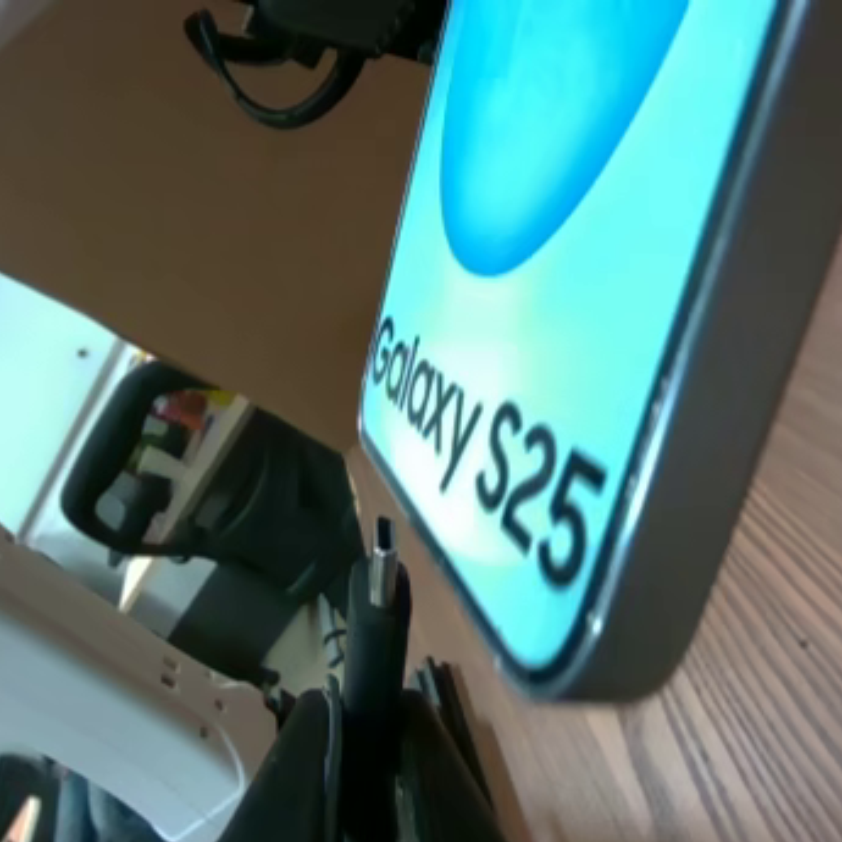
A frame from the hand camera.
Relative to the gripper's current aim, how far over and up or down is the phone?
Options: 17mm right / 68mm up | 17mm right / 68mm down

17mm right / 68mm up

